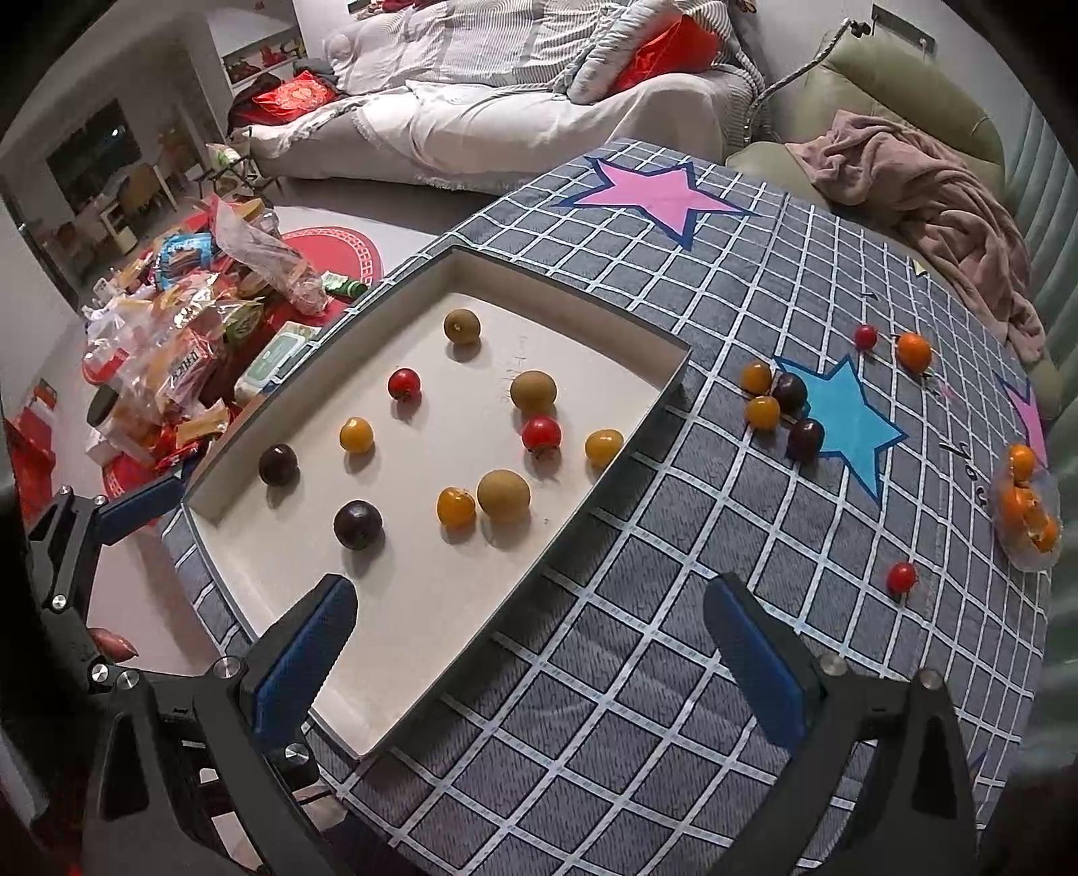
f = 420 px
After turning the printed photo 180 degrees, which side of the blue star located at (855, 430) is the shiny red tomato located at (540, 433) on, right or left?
right

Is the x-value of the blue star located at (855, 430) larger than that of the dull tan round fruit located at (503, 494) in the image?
yes

